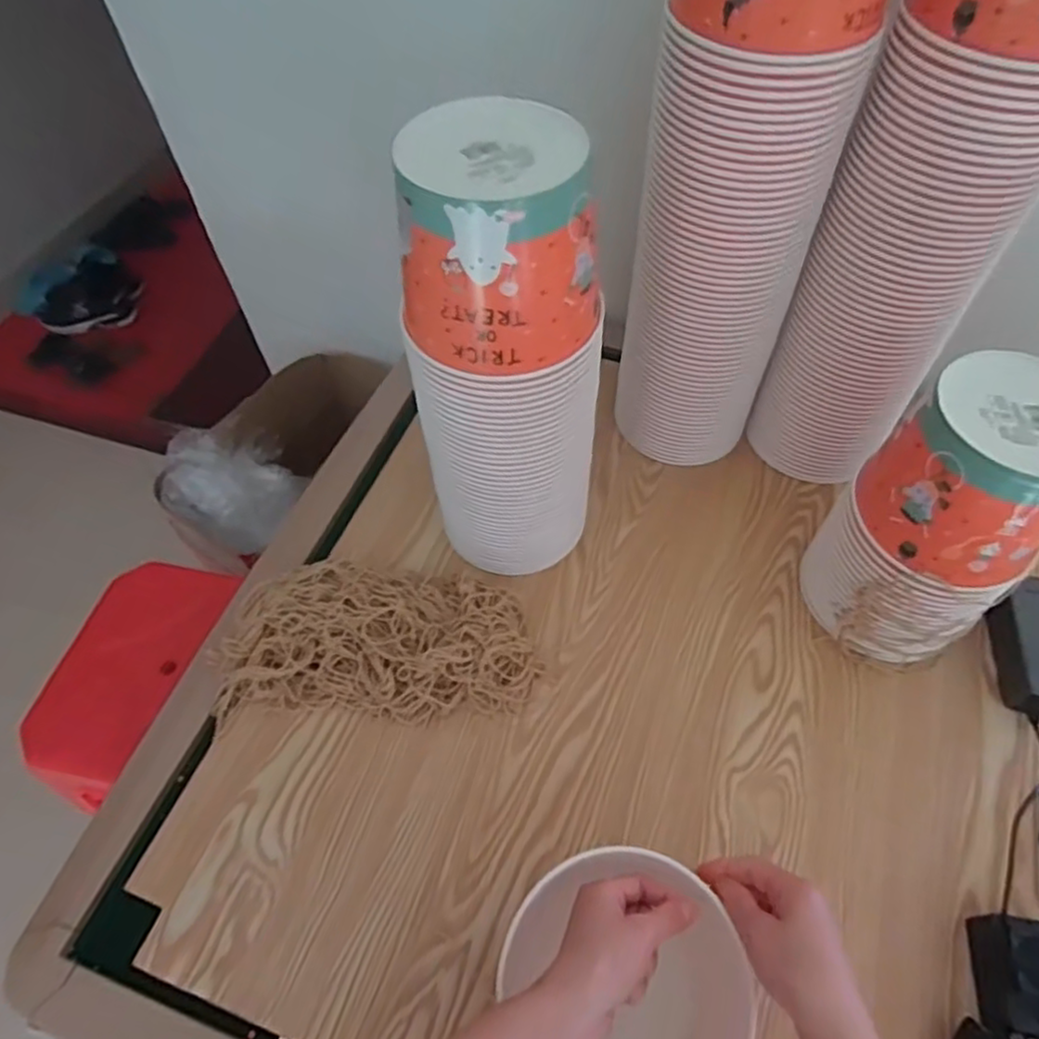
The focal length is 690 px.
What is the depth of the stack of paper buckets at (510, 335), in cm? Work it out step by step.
Edge pixels: (489, 96), (516, 575)
Physical size: about 41.9 cm
Size in pixels = sqrt((516 - 489)^2 + (575 - 96)^2) = 480 px
Depth = focal length * physical size / size in pixels = 690 * 41.9 / 480 = 60.2 cm
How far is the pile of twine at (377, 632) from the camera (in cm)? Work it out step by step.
Edge pixels: (218, 651), (533, 649)
Physical size: about 31.3 cm
Size in pixels = sqrt((533 - 218)^2 + (651 - 649)^2) = 315 px
Depth = focal length * physical size / size in pixels = 690 * 31.3 / 315 = 68.6 cm
